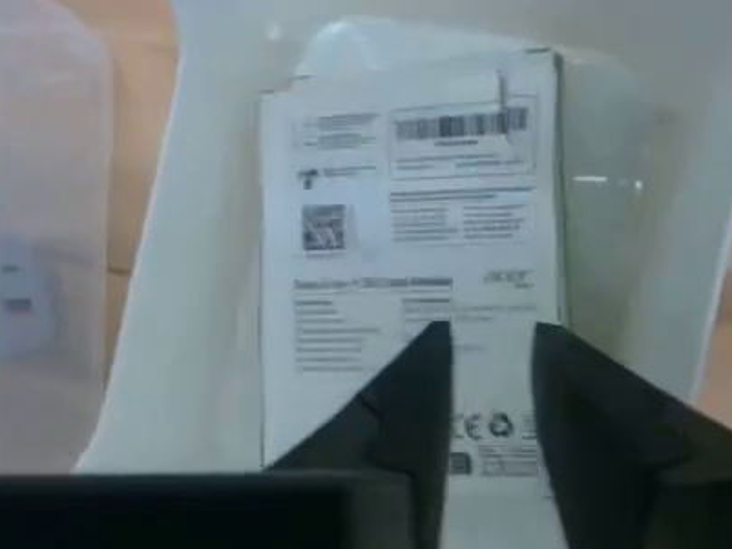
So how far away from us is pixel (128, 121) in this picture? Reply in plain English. From where the picture was taken, pixel (128, 121) is about 22.9 cm away.
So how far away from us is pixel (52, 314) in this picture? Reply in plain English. From where the picture was taken, pixel (52, 314) is about 24.1 cm away.
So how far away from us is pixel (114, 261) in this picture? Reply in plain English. From where the picture was taken, pixel (114, 261) is about 23.1 cm away.
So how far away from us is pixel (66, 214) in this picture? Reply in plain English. From where the picture was taken, pixel (66, 214) is about 23.8 cm away.
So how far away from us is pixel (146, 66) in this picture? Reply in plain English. From where the picture was taken, pixel (146, 66) is about 22.6 cm away.
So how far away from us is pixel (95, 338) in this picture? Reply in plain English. From where the picture was taken, pixel (95, 338) is about 23.5 cm away.
